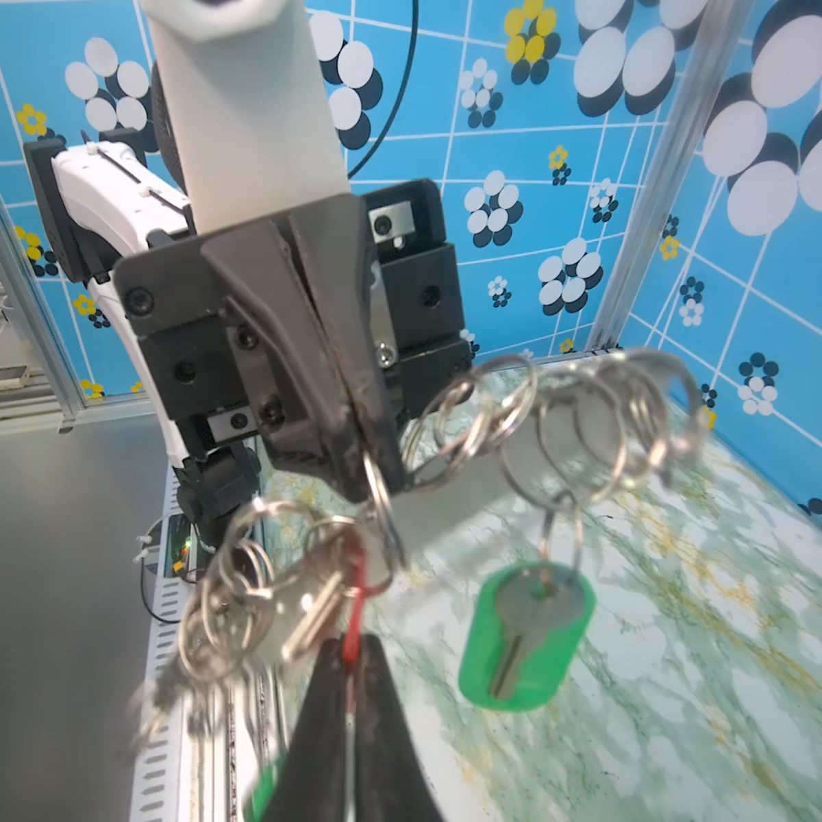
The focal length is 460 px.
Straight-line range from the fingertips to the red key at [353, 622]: 0.9 centimetres.
